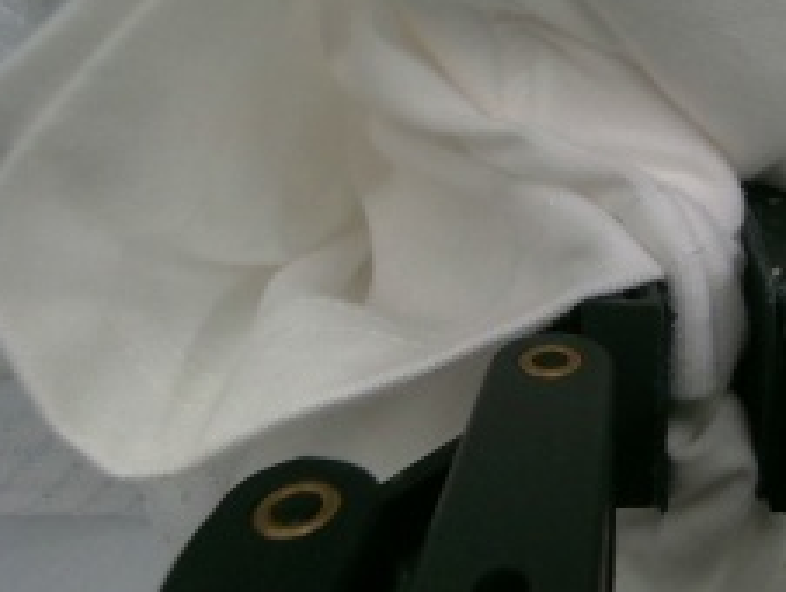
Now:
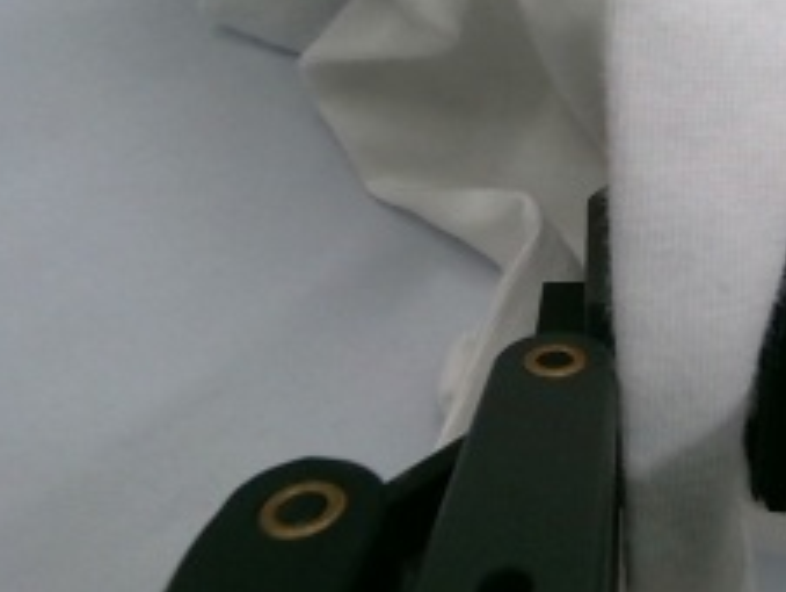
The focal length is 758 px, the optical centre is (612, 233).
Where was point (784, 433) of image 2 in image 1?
on the gripper
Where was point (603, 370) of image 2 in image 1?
on the gripper
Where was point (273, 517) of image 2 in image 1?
on the gripper
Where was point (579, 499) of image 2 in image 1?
on the gripper
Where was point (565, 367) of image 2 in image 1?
on the gripper
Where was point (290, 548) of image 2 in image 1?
on the gripper
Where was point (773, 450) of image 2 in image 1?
on the gripper
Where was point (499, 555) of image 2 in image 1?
on the gripper
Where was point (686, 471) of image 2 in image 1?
moved
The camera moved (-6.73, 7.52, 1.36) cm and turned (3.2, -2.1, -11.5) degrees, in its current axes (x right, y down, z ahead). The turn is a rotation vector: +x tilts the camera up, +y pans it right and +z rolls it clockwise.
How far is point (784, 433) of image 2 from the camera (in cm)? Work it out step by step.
Match in image 1: it moves with the camera, so can't triangulate
Estimated depth ~ 8.0 cm
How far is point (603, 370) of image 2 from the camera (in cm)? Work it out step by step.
Match in image 1: it moves with the camera, so can't triangulate
Estimated depth ~ 7.2 cm
